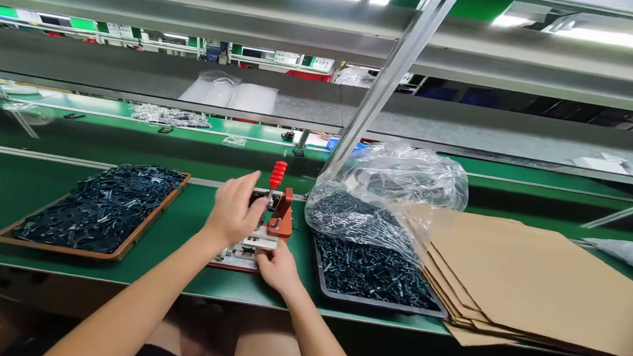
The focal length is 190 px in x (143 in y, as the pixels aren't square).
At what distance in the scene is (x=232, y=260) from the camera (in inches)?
16.16

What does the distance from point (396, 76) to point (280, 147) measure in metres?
1.075

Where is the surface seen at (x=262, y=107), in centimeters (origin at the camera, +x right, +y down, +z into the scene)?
(-15.8, -28.0, 52.2)

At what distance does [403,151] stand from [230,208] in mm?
431

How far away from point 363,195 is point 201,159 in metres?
1.046

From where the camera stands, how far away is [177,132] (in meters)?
0.924

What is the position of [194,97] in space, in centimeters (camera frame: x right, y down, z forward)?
(-34.8, -31.4, 45.4)

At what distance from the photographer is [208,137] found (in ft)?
3.301

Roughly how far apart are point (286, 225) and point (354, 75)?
96.8 centimetres

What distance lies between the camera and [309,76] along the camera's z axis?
0.801 meters

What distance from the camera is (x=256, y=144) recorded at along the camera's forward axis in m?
1.208

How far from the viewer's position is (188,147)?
3.085 ft

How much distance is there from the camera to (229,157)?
1.170m

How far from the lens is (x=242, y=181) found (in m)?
0.294

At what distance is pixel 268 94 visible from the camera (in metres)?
0.553

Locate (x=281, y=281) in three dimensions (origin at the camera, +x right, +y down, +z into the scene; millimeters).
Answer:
(-70, 266, 371)
